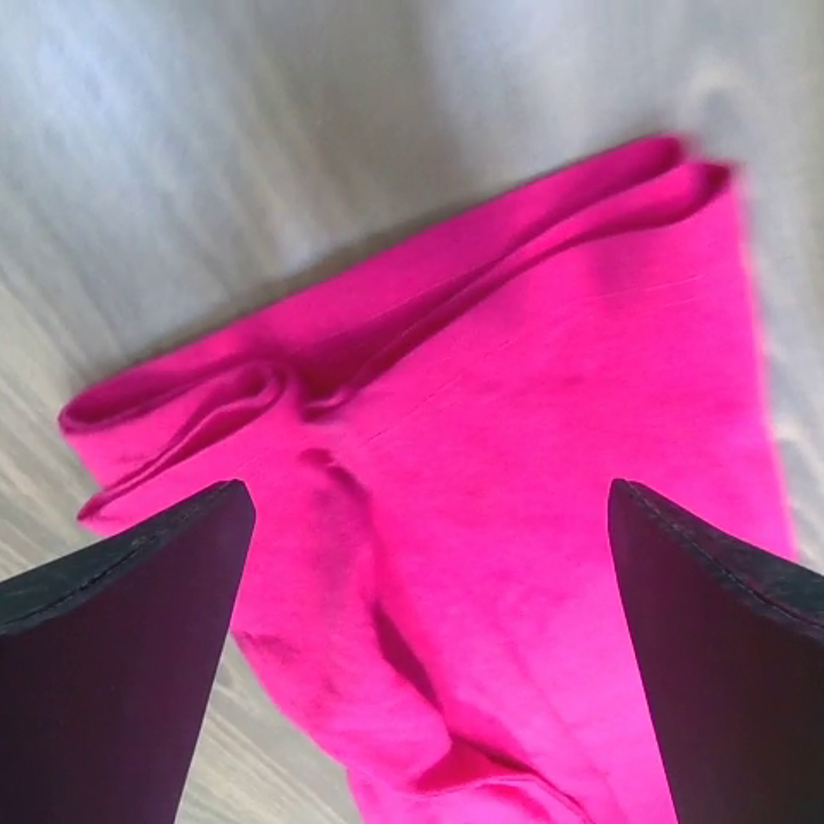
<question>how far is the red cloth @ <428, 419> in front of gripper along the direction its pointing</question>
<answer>About 40 millimetres</answer>
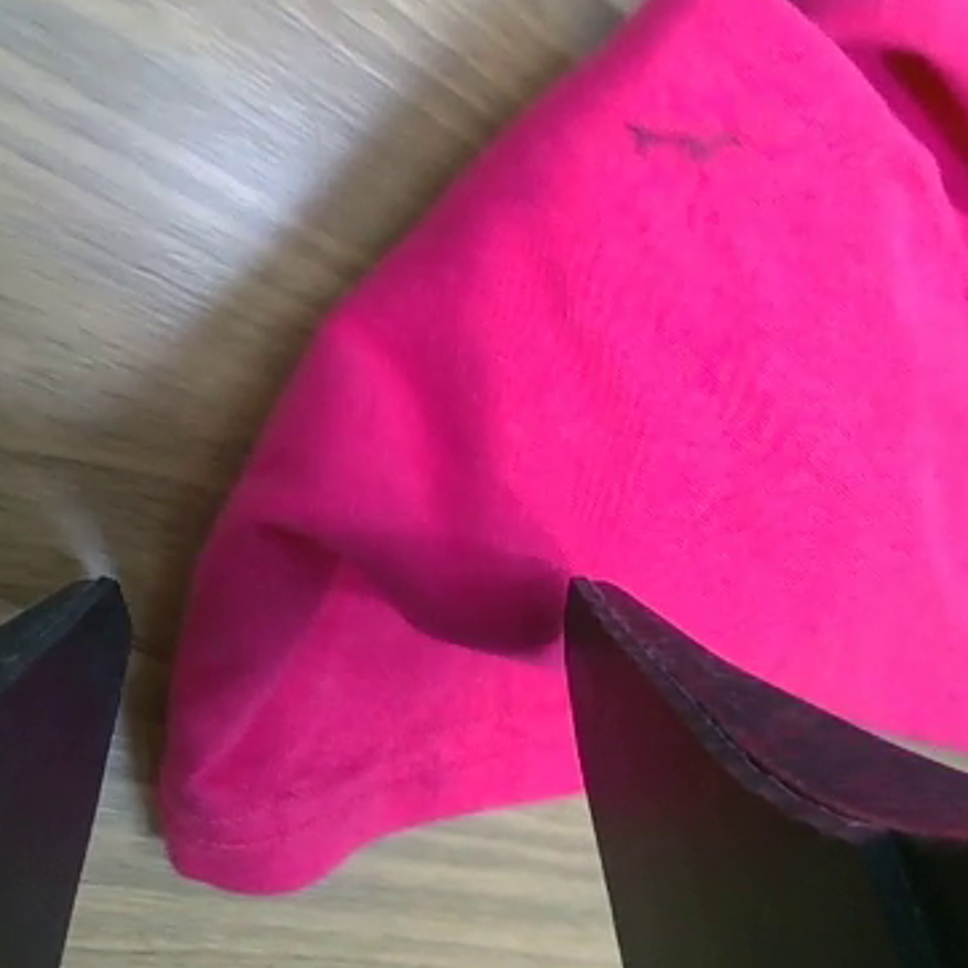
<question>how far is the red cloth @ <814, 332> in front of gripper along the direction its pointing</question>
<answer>About 51 millimetres</answer>
